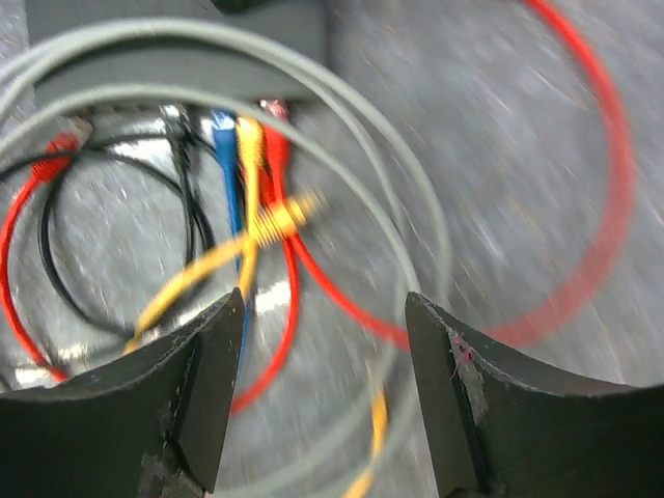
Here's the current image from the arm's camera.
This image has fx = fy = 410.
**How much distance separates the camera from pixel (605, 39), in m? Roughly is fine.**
roughly 0.22 m

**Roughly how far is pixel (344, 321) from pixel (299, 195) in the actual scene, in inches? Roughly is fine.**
roughly 3 in

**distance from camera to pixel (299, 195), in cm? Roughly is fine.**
roughly 24 cm

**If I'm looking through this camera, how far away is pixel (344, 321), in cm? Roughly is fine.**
roughly 25 cm

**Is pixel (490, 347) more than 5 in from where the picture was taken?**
nope

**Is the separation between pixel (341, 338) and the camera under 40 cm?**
yep

